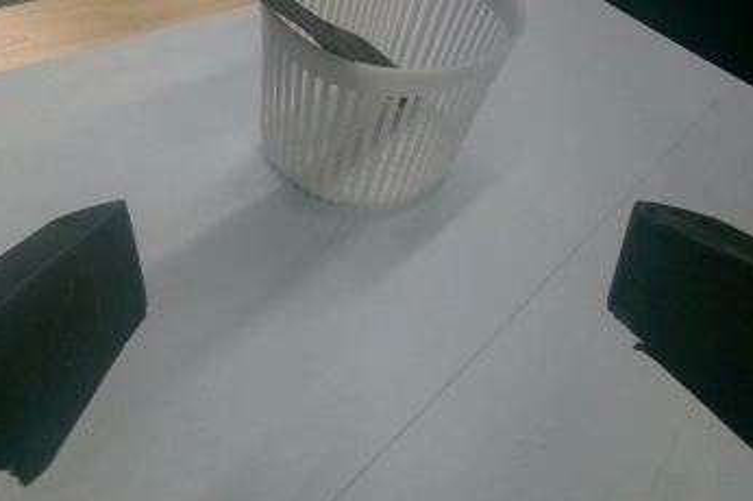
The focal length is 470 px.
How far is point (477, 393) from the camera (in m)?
0.22
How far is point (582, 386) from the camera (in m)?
0.23
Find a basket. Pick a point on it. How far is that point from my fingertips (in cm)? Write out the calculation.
Where the fingertips would meet: at (367, 241), depth ≈ 10.8 cm
Basket: at (384, 110), depth ≈ 20.3 cm
Forward = object depth − fingertip depth = 20.3 − 10.8 = 9.5 cm
Right of the fingertips ≈ 1.2 cm
Down from the fingertips ≈ -6.0 cm
Straight-line distance = √(forward² + right² + down²) = √(9.5² + 1.2² + (-6.0)²) = 11.3 cm
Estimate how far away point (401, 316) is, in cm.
23.5
